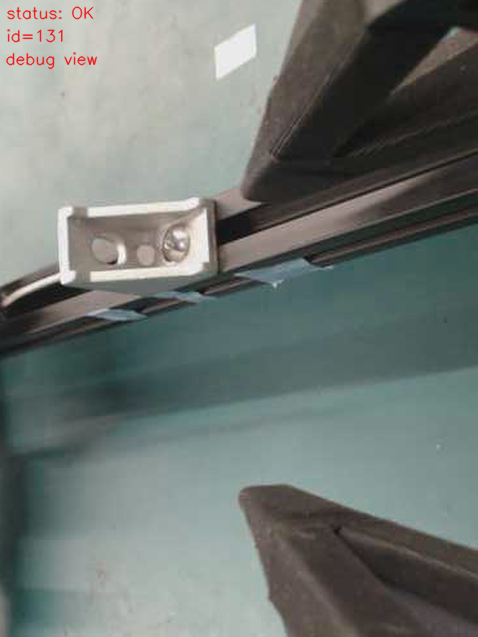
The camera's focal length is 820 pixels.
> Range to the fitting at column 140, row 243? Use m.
0.217
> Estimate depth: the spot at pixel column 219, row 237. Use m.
0.206
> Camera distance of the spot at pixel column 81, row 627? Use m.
0.292
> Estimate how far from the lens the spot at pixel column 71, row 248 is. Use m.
0.204
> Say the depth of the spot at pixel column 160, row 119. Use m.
0.282
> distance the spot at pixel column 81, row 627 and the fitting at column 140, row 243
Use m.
0.155
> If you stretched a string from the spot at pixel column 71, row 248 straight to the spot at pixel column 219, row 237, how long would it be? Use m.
0.037
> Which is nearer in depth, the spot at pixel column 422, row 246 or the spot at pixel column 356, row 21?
spot at pixel column 356, row 21
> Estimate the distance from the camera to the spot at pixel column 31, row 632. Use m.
0.317
